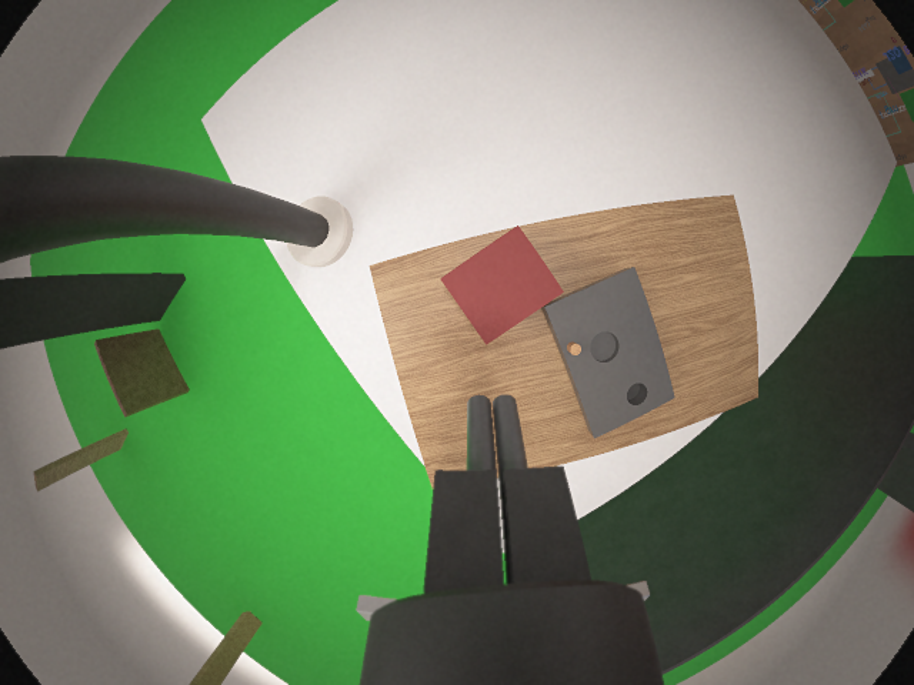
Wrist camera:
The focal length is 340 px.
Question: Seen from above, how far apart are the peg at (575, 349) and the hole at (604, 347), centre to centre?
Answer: 3.9 centimeters

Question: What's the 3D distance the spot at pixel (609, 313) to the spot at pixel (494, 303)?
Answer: 14.2 centimeters

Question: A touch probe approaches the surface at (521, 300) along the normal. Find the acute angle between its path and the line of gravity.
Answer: 0 degrees

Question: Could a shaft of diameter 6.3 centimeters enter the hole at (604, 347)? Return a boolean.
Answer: false

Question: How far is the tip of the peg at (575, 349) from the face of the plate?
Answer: 1.6 centimeters

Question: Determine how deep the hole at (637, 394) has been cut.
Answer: 2.3 centimeters

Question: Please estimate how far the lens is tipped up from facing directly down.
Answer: 10 degrees

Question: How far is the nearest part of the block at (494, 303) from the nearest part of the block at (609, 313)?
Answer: 0.8 centimeters

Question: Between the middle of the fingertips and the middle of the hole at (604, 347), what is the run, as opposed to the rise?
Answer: 13.2 centimeters

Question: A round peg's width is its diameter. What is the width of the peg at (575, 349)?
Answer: 1.2 centimeters

